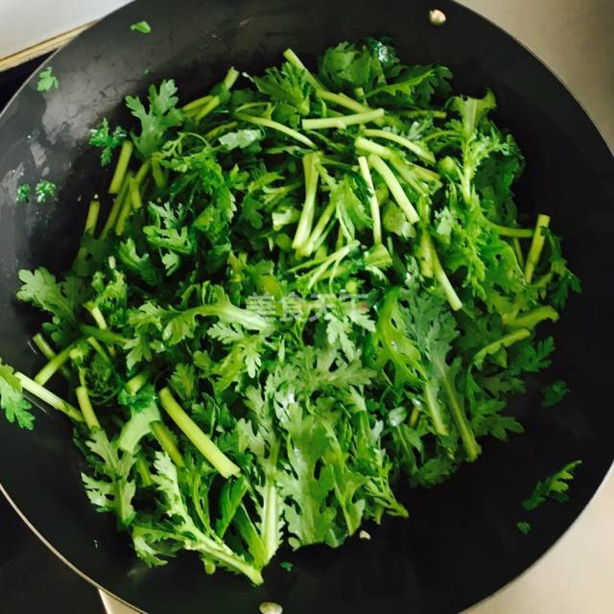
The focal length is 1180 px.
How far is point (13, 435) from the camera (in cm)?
60.1
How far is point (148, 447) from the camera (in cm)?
60.8
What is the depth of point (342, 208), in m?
0.601
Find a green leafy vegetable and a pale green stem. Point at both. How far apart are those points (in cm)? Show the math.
Green leafy vegetable: at (553, 487), depth ≈ 59.9 cm
Pale green stem: at (308, 200), depth ≈ 60.4 cm
Offset in the image plane ≈ 19.1 cm
Depth offset = 60.4 - 59.9 = 0.5 cm
Straight-line distance = √(offset in the image plane² + depth offset²) = √(19.1² + 0.5²) = 19.1 cm
